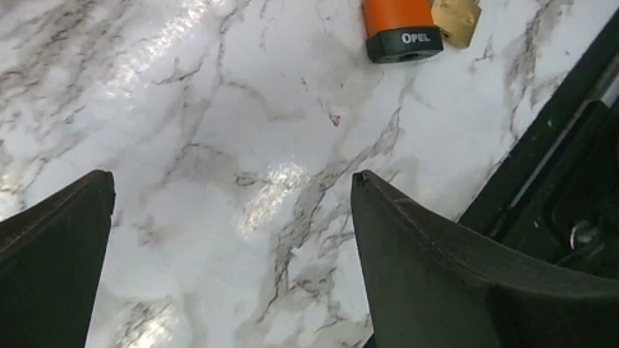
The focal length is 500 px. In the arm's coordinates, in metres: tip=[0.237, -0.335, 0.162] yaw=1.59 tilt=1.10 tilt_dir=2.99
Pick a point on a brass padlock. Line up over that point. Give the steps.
Brass padlock: at (455, 10)
Where the gripper would land: (165, 200)
Offset right in the image ~ 0.188 m
Offset up in the image ~ 0.126 m
Image right, in the arm's axes = (cos(yaw), sin(yaw)) = (cos(1.59), sin(1.59)) = (-0.019, 1.000)
Image up, in the arm's axes = (-sin(yaw), cos(yaw)) = (-1.000, -0.019)
Move = offset right * image right + offset up * image up = 0.188 * (-0.019, 1.000) + 0.126 * (-1.000, -0.019) = (-0.130, 0.186) m
New position = tip + move = (0.237, -0.335) + (-0.130, 0.186) = (0.107, -0.149) m
Length of the move = sqrt((-0.130)**2 + 0.186**2) = 0.227 m
Lined up already (within 0.02 m)? 0.227 >= 0.02, so no
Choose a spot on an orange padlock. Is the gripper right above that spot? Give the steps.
Orange padlock: at (400, 31)
Where the gripper would land: (165, 200)
Offset right in the image ~ 0.137 m
Offset up in the image ~ 0.102 m
Image right, in the arm's axes = (cos(yaw), sin(yaw)) = (cos(1.59), sin(1.59)) = (-0.019, 1.000)
Image up, in the arm's axes = (-sin(yaw), cos(yaw)) = (-1.000, -0.019)
Move = offset right * image right + offset up * image up = 0.137 * (-0.019, 1.000) + 0.102 * (-1.000, -0.019) = (-0.105, 0.135) m
New position = tip + move = (0.237, -0.335) + (-0.105, 0.135) = (0.132, -0.200) m
Length of the move = sqrt((-0.105)**2 + 0.135**2) = 0.171 m
Lined up (within 0.02 m)? 0.171 >= 0.02, so no
